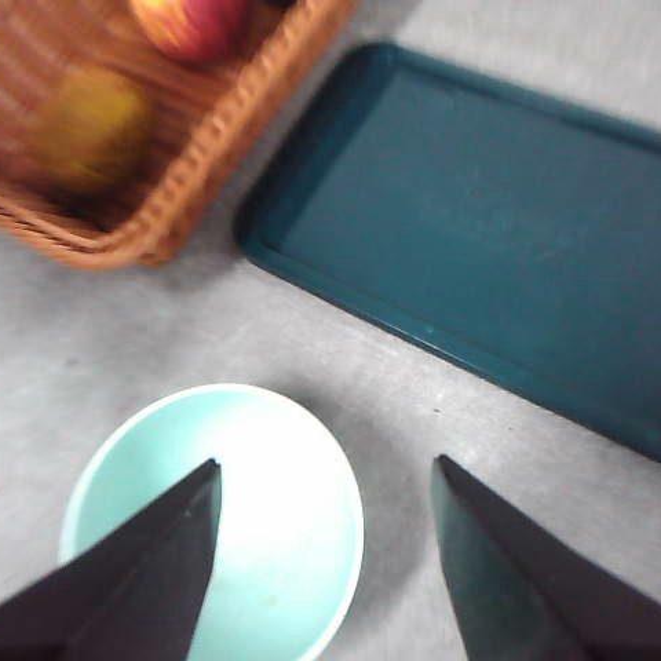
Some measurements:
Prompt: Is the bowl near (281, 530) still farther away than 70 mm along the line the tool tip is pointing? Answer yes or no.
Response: Yes.

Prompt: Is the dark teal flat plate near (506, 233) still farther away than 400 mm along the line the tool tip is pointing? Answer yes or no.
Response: No.

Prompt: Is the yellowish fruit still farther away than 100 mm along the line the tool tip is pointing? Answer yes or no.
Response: Yes.

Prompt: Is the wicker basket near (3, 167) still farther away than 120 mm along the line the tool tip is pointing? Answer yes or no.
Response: Yes.

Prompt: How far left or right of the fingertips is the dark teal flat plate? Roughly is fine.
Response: Right: 95 mm.

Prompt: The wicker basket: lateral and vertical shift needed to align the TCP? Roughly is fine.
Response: Left: 198 mm, up: 26 mm.

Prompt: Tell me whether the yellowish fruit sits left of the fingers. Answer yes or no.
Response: Yes.

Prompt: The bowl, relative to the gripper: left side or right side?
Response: Left.

